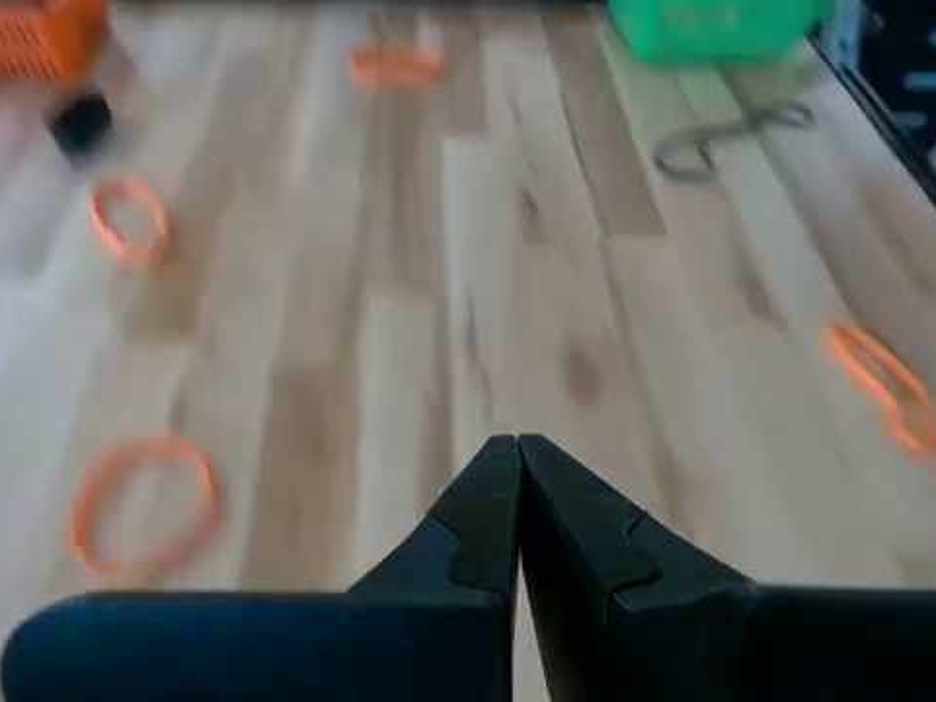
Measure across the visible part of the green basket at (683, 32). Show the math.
Actual span ≈ 14.1 cm
Opposite edges: (621, 33), (806, 33)
Apparent span = 806 - 621 = 185 px
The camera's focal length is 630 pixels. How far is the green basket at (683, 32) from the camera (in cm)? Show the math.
Distance = focal length × actual span / apparent span = 630 × 14.1 / 185 = 48.0 cm
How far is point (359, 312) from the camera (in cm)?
33.4
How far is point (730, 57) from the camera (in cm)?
49.8
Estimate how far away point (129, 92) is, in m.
0.452
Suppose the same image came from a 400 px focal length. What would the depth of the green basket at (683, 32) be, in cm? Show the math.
Distance = focal length × actual span / apparent span = 400 × 14.1 / 185 = 30.5 cm
